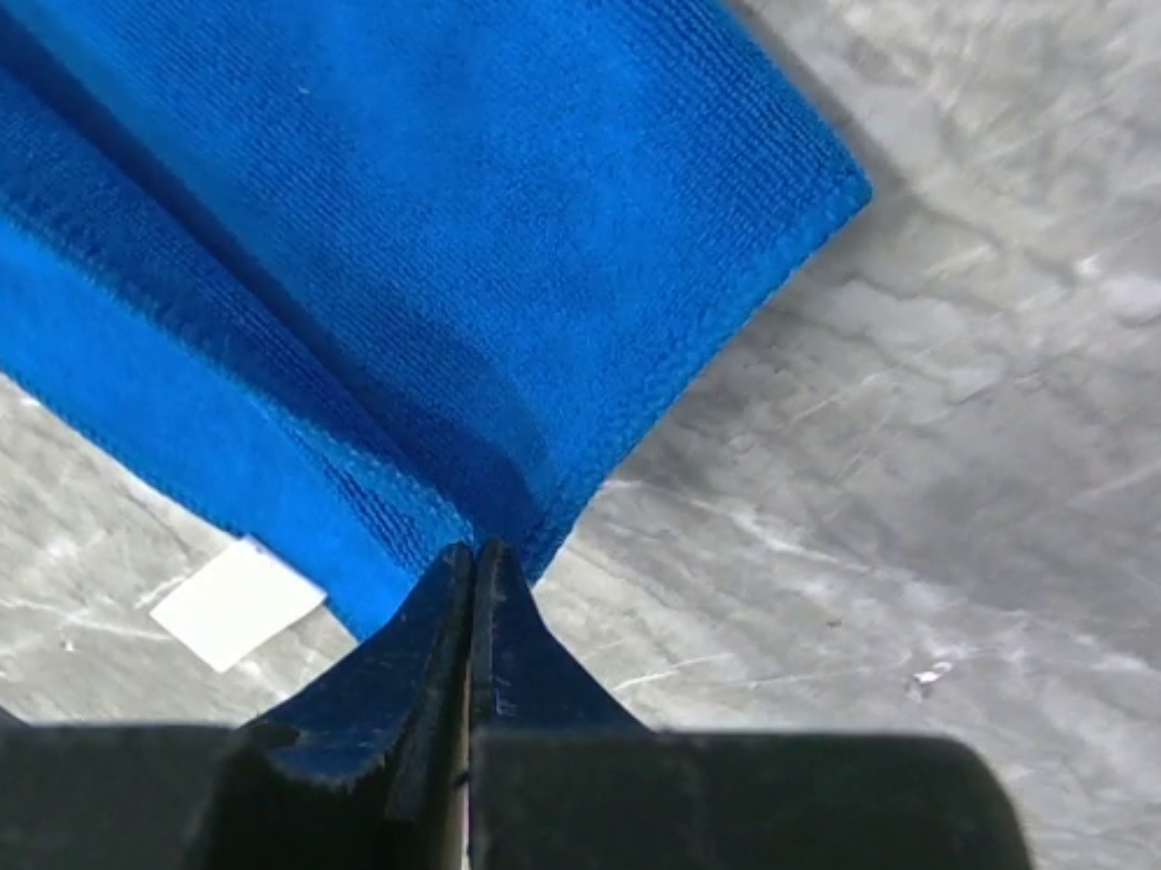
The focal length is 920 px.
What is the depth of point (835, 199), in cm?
13.5
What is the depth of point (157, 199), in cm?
17.7
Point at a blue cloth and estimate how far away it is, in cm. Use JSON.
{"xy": [360, 206], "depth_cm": 16.3}
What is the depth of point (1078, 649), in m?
0.167
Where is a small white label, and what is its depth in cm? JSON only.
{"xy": [245, 595], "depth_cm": 25.1}
